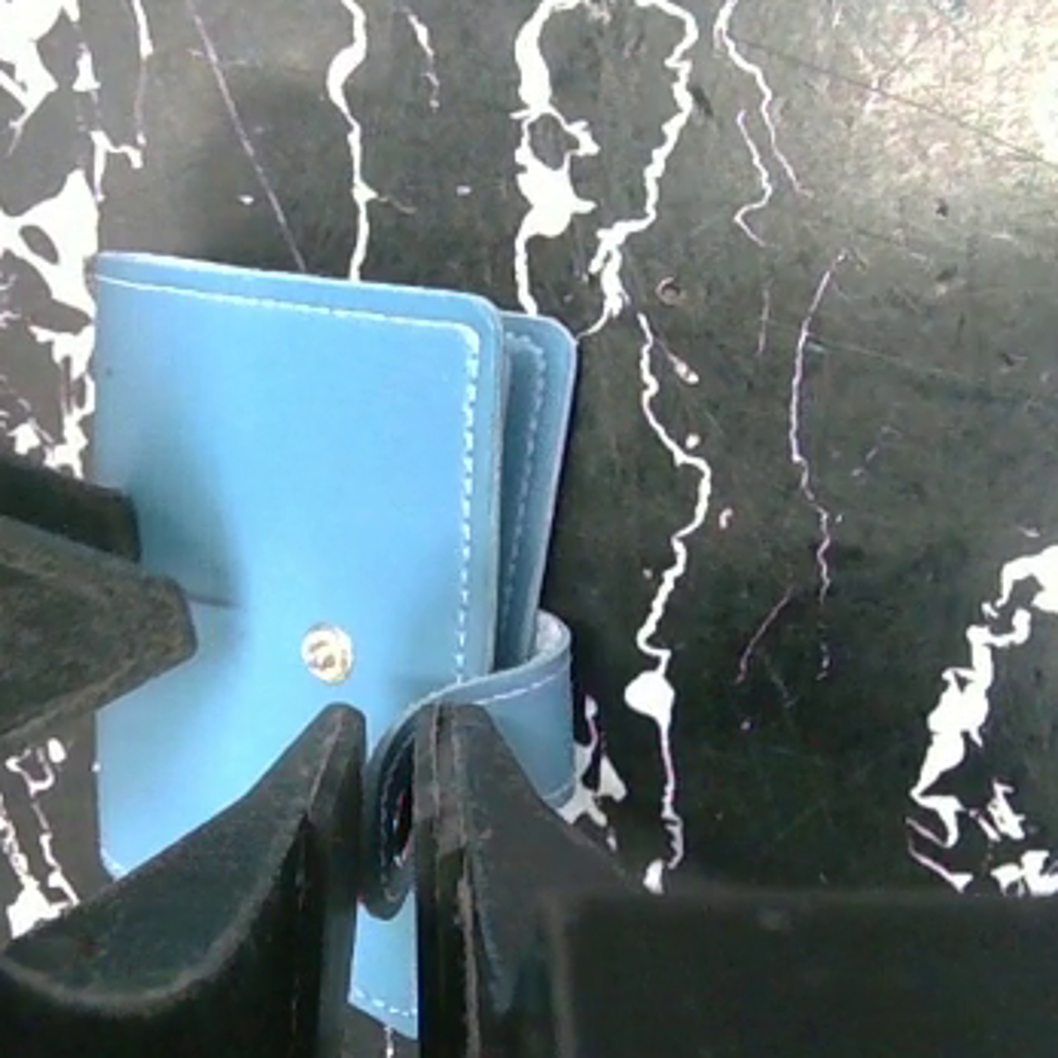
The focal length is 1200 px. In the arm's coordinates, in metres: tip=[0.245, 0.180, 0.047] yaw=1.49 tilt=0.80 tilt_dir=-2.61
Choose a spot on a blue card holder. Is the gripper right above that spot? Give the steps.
Blue card holder: pixel (336, 452)
Going straight down, the gripper lands at: (453, 686)
Error right in the image ≈ -0.018 m
Error up in the image ≈ 0.030 m
Image right, in the arm's axes = (cos(yaw), sin(yaw)) = (cos(1.49), sin(1.49)) = (0.081, 0.997)
Image up, in the arm's axes = (-sin(yaw), cos(yaw)) = (-0.997, 0.081)
Move = error right · image right + error up · image up = -0.018 · (0.081, 0.997) + 0.030 · (-0.997, 0.081) = (-0.031, -0.016) m
Target = tip + move = (0.245, 0.180) + (-0.031, -0.016) = (0.214, 0.164) m
Distance to move = √((-0.031)² + (-0.016)²) = 0.035 m
Lined up (within 0.02 m)? 0.035 ≥ 0.02, so no
